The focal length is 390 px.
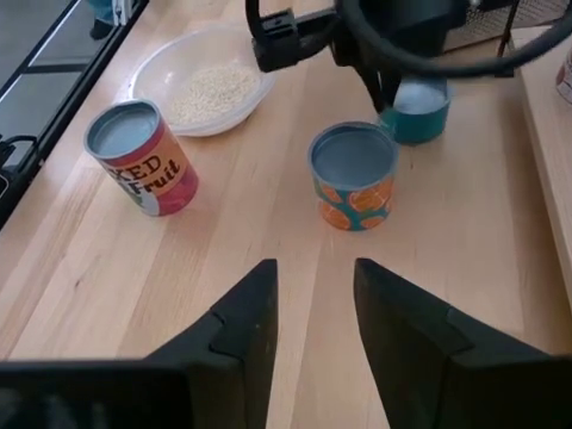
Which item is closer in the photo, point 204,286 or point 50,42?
point 204,286

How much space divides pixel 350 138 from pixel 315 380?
0.175 metres

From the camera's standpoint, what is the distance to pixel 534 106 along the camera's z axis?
0.286m

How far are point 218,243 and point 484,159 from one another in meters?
0.235

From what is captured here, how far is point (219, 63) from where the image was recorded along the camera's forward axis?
0.441 meters

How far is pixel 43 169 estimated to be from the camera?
426 millimetres

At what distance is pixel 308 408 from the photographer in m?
0.249

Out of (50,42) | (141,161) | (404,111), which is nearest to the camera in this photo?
(141,161)

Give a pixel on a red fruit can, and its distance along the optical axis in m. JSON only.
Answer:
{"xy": [142, 155], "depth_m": 0.295}

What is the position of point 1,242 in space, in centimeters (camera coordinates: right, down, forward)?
(-28.2, 2.8, 37.9)

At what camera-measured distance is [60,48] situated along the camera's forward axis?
2.194 m

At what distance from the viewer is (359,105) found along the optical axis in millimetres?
383

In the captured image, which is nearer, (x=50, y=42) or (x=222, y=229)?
(x=222, y=229)

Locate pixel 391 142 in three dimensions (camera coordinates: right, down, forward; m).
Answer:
(0.076, -0.052, 0.280)

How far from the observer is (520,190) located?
0.987 ft

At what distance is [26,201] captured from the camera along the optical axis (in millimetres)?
403

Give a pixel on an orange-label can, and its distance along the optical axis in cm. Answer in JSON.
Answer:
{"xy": [353, 173], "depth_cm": 27.8}

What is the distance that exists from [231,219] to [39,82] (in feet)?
7.310

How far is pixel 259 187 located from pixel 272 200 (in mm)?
21
